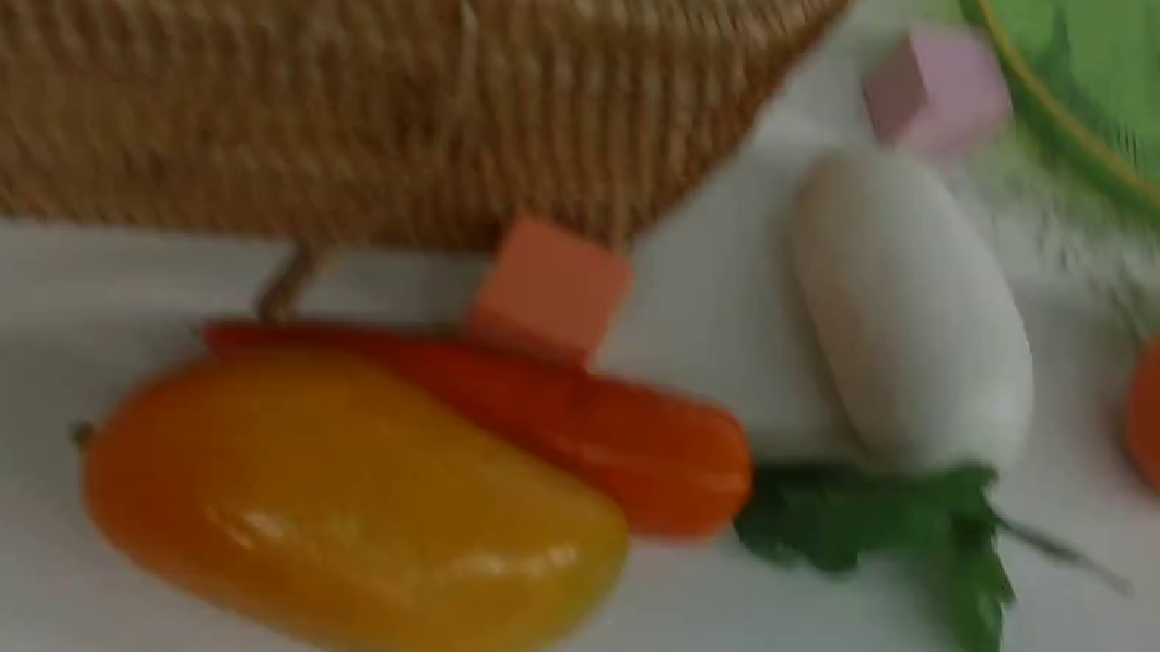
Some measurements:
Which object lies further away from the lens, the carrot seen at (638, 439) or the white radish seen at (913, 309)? the white radish
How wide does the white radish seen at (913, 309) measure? 6.2 centimeters
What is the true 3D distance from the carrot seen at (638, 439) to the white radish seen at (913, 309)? 10.6 centimeters
